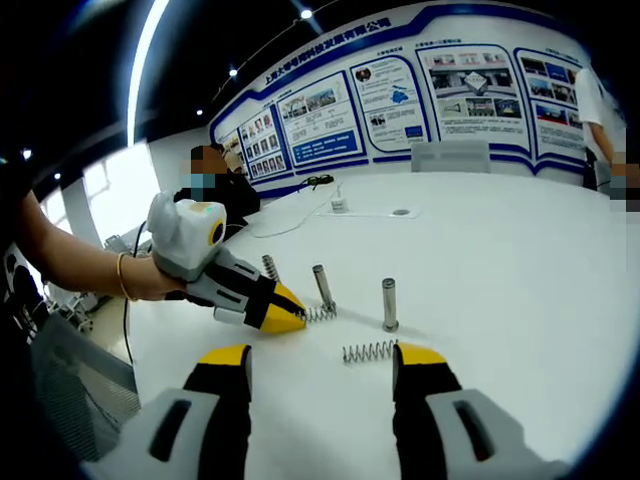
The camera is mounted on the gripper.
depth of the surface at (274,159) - 127 inches
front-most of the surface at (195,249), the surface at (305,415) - the surface at (305,415)
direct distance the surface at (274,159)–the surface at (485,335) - 138 inches
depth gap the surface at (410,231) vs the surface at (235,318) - 7 inches
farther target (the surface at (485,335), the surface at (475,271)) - the surface at (475,271)
